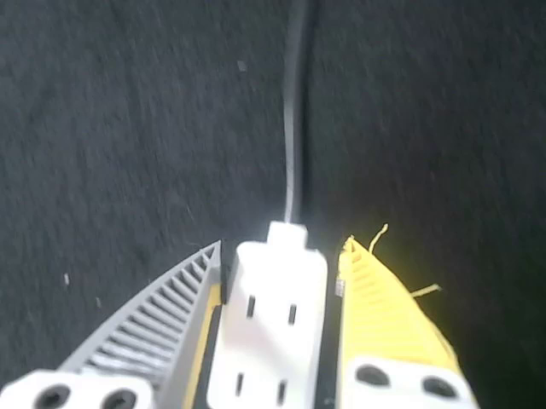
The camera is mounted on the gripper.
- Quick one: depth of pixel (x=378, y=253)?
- approx. 6 inches
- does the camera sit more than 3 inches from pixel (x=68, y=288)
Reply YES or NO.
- YES
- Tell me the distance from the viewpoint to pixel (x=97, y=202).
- approx. 6 inches
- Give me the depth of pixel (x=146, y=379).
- approx. 3 inches
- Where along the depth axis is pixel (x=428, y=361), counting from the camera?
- approx. 3 inches
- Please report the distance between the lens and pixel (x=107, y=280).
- approx. 6 inches
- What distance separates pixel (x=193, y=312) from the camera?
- approx. 4 inches
